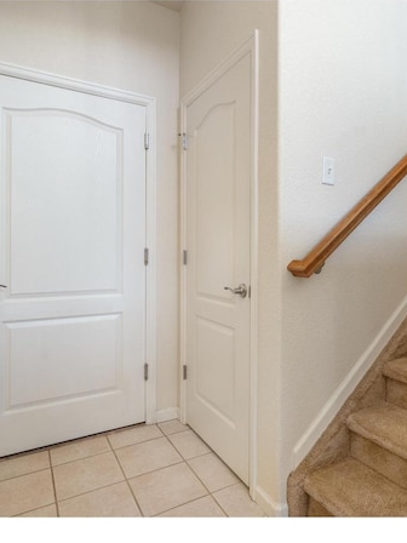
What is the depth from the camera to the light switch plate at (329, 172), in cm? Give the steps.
Edges: (328, 157), (328, 185)
Physical size across the view ≈ 12.4 cm
Size in the image = 185 − 157 = 28 px
Focal length ≈ 370 px
Distance = focal length × physical size / size in the image = 370 × 12.4 / 28 = 163.9 cm
